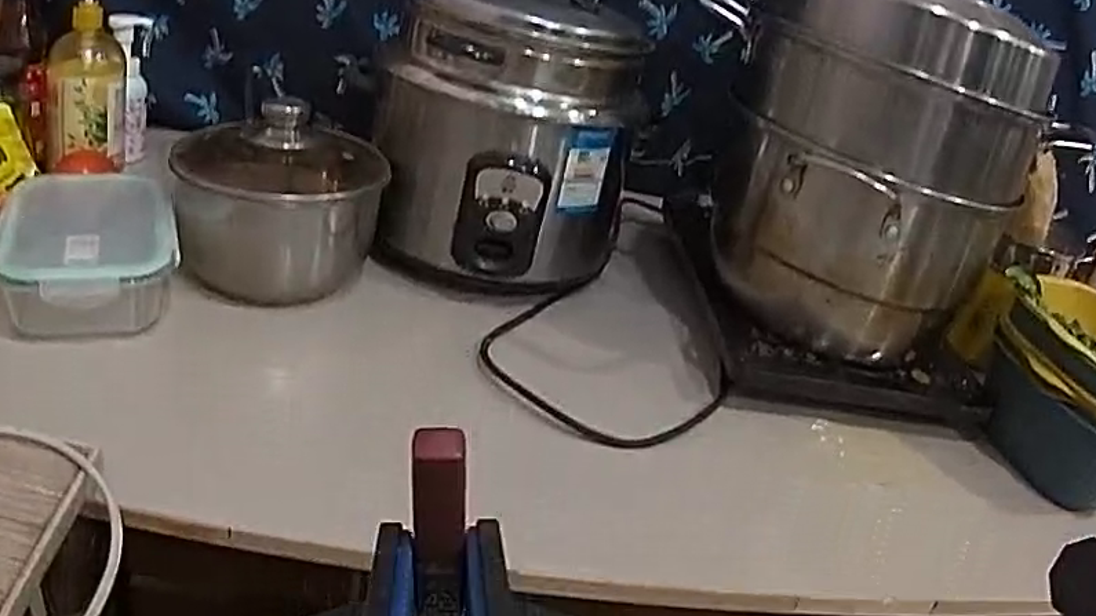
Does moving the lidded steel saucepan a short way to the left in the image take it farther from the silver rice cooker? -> Yes
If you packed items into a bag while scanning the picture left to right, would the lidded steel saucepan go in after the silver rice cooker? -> No
